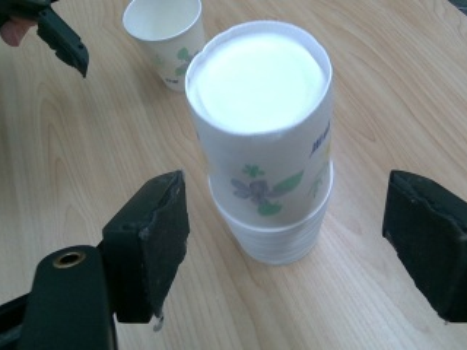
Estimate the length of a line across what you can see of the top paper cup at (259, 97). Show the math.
Real size: about 9.7 cm
Opposite edges: (259, 22), (259, 226)
Apparent size = 226 - 22 = 204 px
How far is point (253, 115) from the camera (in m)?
0.113
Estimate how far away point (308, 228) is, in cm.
19.3
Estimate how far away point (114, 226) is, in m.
0.067
